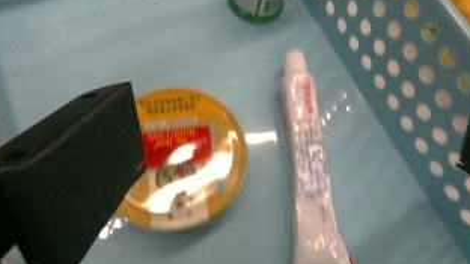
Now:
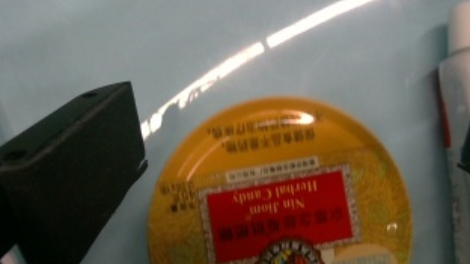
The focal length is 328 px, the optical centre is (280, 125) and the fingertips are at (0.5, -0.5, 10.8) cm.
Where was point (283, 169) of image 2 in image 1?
[177, 123]
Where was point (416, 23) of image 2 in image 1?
[272, 65]
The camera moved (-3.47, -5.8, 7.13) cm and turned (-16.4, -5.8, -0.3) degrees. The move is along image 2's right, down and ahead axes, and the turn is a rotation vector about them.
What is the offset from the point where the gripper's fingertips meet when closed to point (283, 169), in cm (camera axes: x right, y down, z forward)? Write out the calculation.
In image 1: (177, 123)
Lens distortion: small
Corrected for the turn = (177, 123) rotated by (16.4, 5.8, 0.3) degrees = (209, 27)
Parallax in y = 27 − 169 = -142 px
Pixels from centre = 27 − 125 = -98 px
Depth = (focal length × move down − pixels from centre × move ahead) ÷ parallax = (328 × (-5.8) − (-98) × 7.13) ÷ (-142) = (-1902.4 − (-698.74)) ÷ (-142) = -1203.66 ÷ (-142) = 8.5 cm
Right of the camera = (x − centre x) × depth ÷ focal length = (283 − 280) × 8.5 ÷ 328 = 0.1 cm
Down from the camera = (y − centre y) × depth ÷ focal length = (169 − 125) × 8.5 ÷ 328 = 1.1 cm
From the fingertips = (right, down, depth) − fingertips = (0.1, 1.1, 8.5) − (0.5, -0.5, 10.8) = (-0.4, 1.6, -2.3) cm
Between the fingers? maybe
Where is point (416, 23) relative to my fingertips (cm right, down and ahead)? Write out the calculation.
In image 1: (272, 65)
Lens distortion: small
Corrected for the turn = (272, 65) rotated by (16.4, 5.8, 0.3) degrees = (307, -41)
Parallax in x = 307 − 416 = -109 px
Pixels from centre = 307 − 280 = 27 px
Depth = (focal length × move right − pixels from centre × move ahead) ÷ parallax = (328 × (-3.47) − 27 × 7.13) ÷ (-109) = (-1138.16 − 192.51) ÷ (-109) = -1330.67 ÷ (-109) = 12.2 cm
Right of the camera = (x − centre x) × depth ÷ focal length = (416 − 280) × 12.2 ÷ 328 = 5.1 cm
Down from the camera = (y − centre y) × depth ÷ focal length = (23 − 125) × 12.2 ÷ 328 = -3.8 cm
From the fingertips = (right, down, depth) − fingertips = (5.1, -3.8, 12.2) − (0.5, -0.5, 10.8) = (4.6, -3.3, 1.4) cm
Between the fingers? no
